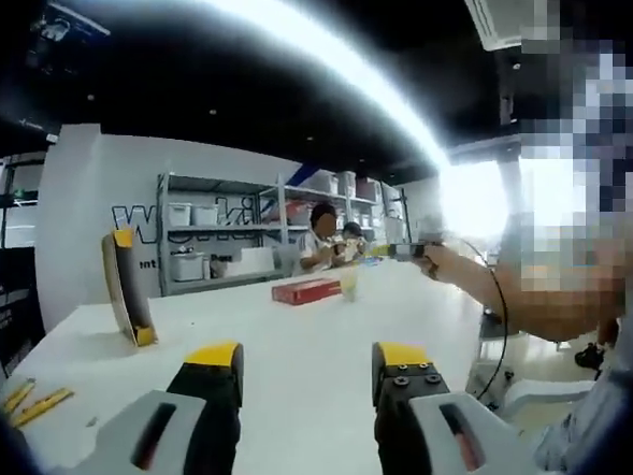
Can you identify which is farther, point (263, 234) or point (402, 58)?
point (263, 234)

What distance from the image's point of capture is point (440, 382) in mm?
66

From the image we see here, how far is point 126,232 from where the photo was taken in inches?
13.26

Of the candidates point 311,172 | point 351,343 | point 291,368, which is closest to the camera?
point 291,368

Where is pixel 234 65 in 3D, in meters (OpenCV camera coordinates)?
(-0.850, -1.809, 1.768)

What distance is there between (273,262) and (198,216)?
107.8 centimetres

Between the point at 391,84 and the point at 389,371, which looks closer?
the point at 389,371

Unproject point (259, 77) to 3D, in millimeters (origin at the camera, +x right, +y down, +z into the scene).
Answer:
(-639, -1802, 2057)

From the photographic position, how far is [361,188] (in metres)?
4.84

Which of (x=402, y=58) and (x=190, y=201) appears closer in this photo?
(x=402, y=58)

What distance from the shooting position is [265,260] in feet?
8.99

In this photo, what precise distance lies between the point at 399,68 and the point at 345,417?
2.98 meters

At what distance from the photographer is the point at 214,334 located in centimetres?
46.0

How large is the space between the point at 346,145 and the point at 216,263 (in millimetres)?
2986

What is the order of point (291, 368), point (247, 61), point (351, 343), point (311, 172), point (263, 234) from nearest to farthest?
point (291, 368) → point (351, 343) → point (247, 61) → point (263, 234) → point (311, 172)

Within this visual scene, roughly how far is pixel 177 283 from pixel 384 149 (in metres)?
4.13

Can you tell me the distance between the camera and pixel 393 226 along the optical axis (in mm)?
2357

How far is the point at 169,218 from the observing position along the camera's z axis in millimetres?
2073

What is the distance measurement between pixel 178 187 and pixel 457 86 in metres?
3.89

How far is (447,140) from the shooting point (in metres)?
3.67

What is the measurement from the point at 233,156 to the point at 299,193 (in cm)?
117.8

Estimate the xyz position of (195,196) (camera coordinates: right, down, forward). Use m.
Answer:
(-1.569, -0.540, 2.626)

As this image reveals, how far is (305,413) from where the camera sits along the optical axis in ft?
0.64
